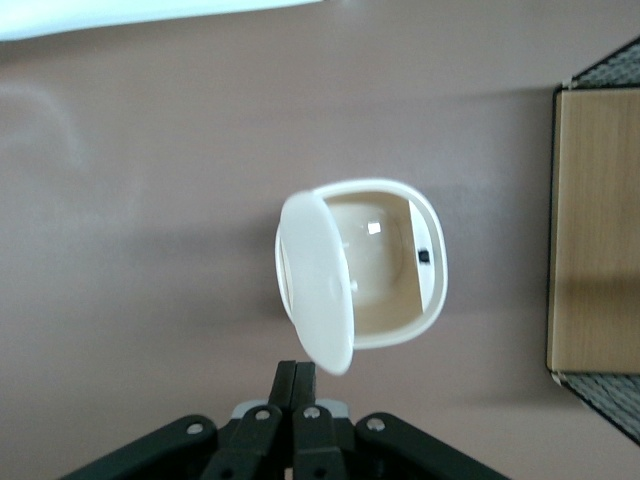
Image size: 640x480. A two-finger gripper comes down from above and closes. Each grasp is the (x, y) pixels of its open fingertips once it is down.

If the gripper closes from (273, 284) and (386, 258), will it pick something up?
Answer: Yes

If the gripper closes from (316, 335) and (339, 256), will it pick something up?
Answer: No

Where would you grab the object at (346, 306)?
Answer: [[256, 297], [377, 277]]

